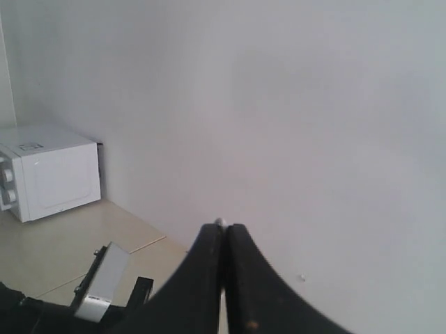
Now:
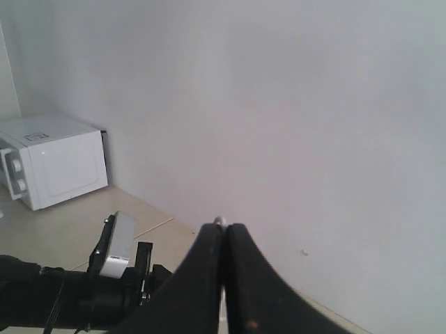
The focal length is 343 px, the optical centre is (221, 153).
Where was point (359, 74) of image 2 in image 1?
[364, 99]
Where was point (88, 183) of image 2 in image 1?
[80, 196]
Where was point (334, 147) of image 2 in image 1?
[336, 170]
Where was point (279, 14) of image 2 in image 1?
[283, 35]
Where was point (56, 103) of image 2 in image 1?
[53, 113]
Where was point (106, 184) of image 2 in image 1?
[99, 198]
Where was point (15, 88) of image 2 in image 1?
[12, 96]
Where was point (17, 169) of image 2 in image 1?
[9, 179]
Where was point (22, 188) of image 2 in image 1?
[12, 198]
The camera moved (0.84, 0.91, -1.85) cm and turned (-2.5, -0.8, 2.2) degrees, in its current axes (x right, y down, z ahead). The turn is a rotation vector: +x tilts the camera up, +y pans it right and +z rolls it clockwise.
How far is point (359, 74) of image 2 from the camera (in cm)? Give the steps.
In image 1: (364, 99)
Lens distortion: small
With the camera's turn undone = (364, 99) rotated by (2.5, 0.8, -2.2) degrees = (368, 78)
Shift in x = 368 - 359 = 9 px, too small to triangulate
Estimated depth ≈ 63.3 cm
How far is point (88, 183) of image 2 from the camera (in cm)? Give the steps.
In image 1: (80, 196)
Lens distortion: small
With the camera's turn undone = (80, 196) rotated by (2.5, 0.8, -2.2) degrees = (88, 186)
Shift in y = 186 - 183 = 3 px, too small to triangulate
Estimated depth ≈ 139.8 cm
